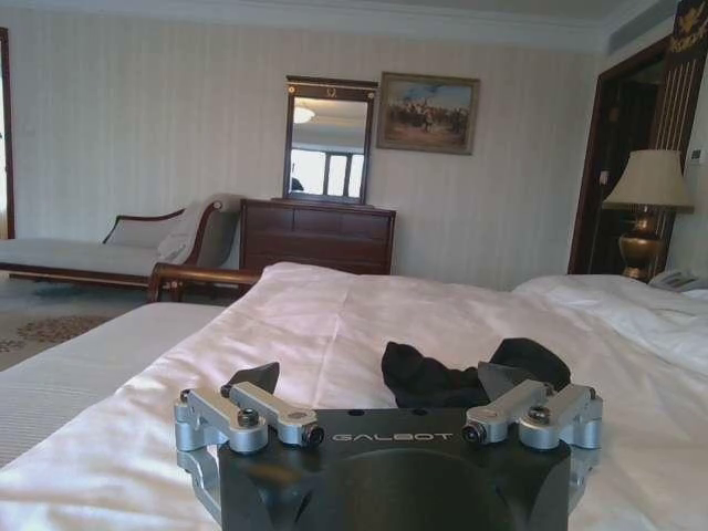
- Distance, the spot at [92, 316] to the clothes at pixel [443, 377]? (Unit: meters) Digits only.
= 2.98
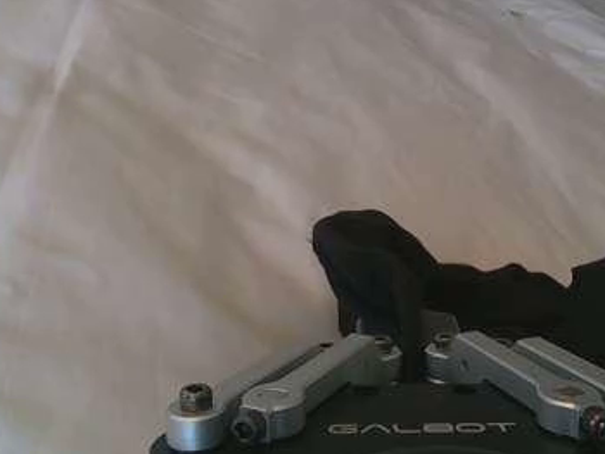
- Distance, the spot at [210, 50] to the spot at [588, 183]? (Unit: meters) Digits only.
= 0.33
